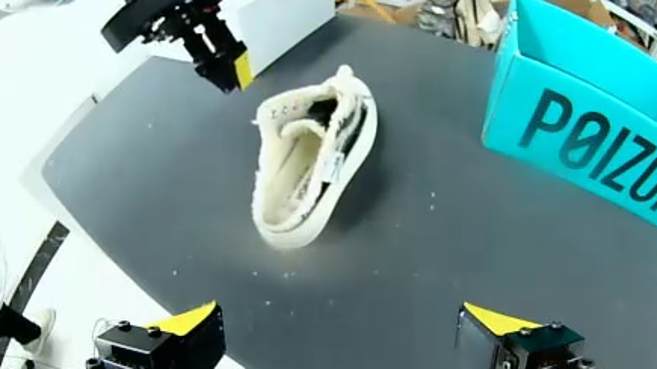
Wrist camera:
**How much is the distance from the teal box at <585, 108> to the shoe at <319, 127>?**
12.6 inches

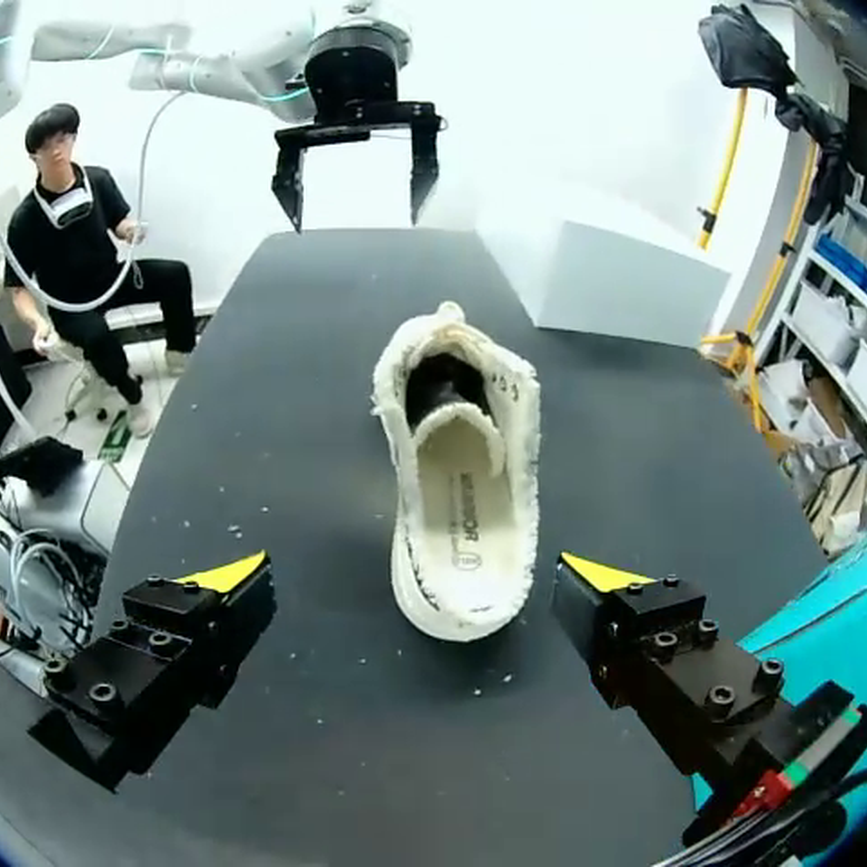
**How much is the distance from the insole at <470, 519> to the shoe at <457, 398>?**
2.9 inches

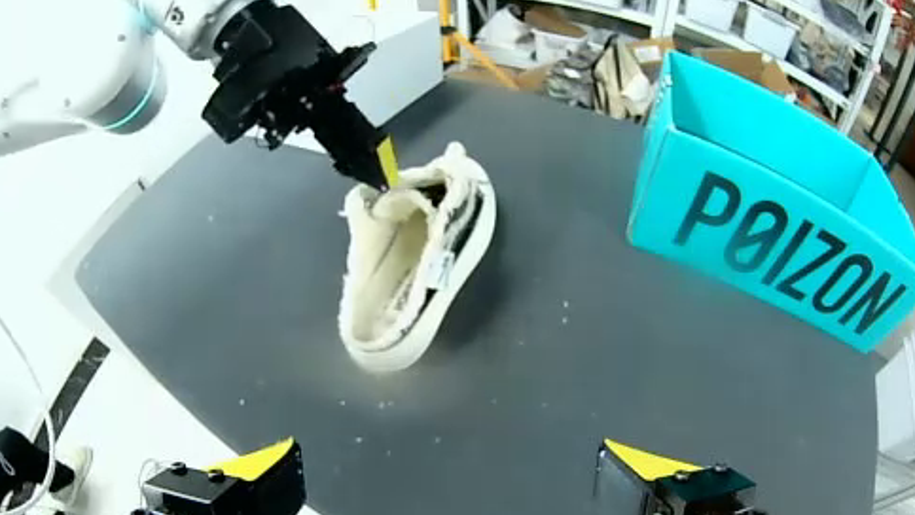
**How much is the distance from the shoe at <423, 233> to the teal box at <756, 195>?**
12.8 inches

